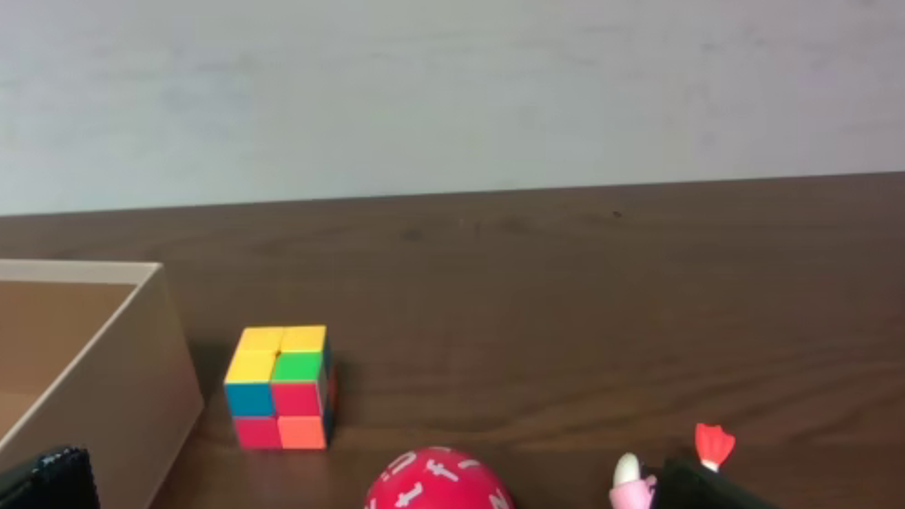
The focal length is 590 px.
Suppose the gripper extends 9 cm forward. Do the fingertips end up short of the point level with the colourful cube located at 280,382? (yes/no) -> Yes.
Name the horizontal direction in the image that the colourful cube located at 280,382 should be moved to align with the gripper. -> Right.
